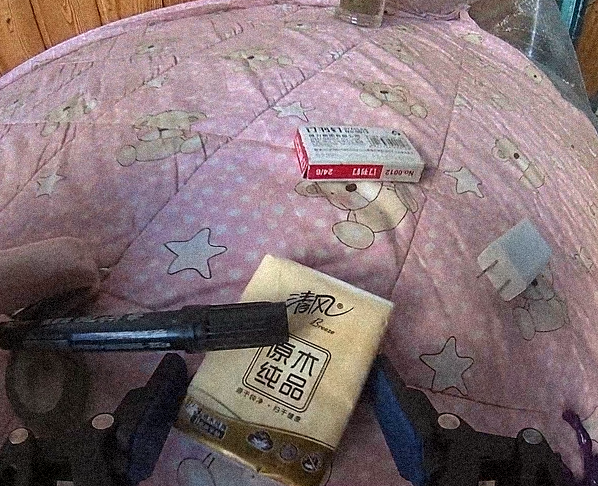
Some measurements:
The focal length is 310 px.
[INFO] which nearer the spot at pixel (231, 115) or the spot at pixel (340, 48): the spot at pixel (231, 115)
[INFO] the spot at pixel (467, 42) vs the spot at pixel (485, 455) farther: the spot at pixel (467, 42)
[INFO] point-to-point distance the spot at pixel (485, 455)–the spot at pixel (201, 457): 3.8 in
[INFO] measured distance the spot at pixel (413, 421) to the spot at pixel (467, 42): 23.3 in
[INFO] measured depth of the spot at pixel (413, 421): 2.8 in
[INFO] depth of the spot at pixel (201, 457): 3.7 in
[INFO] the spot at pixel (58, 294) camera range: 4.3 in
